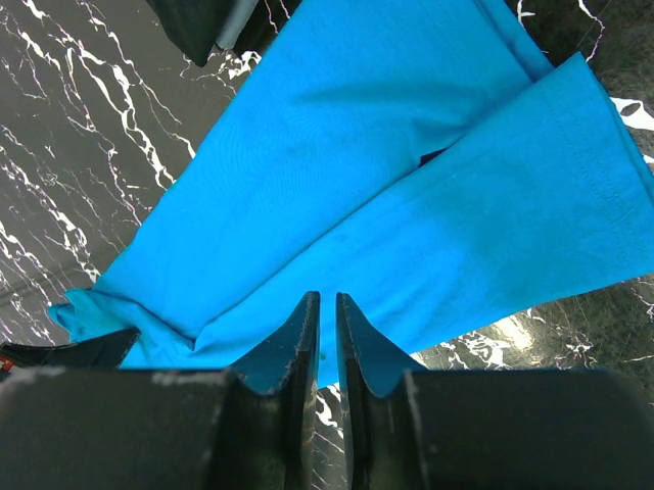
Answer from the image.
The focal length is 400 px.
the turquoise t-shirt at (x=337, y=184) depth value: 26cm
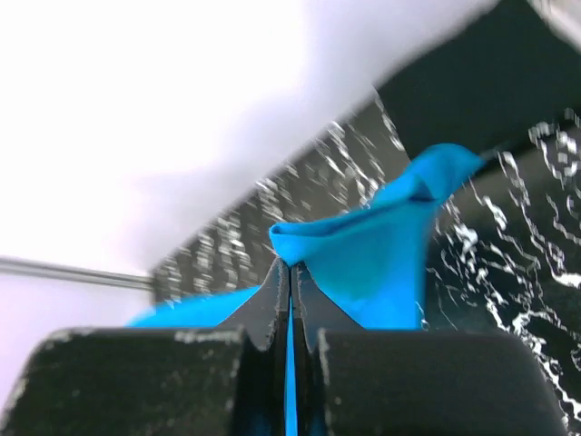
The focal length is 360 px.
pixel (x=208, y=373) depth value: 3cm
